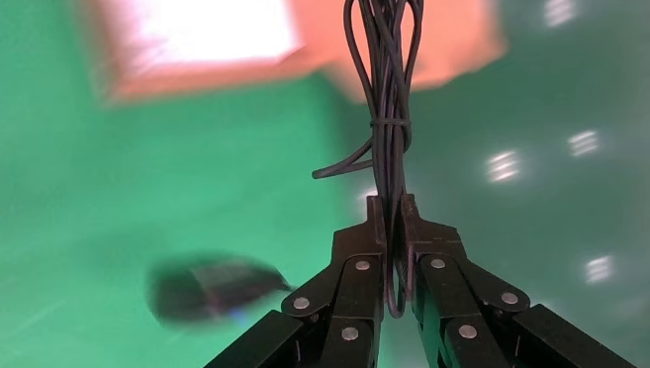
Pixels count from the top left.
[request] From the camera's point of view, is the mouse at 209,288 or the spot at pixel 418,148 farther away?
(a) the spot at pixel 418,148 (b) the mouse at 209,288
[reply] (a) the spot at pixel 418,148
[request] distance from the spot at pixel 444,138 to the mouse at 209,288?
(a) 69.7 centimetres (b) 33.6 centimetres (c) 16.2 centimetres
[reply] (b) 33.6 centimetres
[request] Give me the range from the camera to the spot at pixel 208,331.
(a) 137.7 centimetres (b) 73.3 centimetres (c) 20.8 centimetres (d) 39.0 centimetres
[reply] (d) 39.0 centimetres
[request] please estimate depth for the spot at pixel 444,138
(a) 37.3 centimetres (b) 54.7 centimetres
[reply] (b) 54.7 centimetres
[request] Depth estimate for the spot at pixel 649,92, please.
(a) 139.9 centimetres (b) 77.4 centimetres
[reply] (b) 77.4 centimetres
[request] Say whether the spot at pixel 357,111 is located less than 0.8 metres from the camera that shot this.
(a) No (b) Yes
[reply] (b) Yes
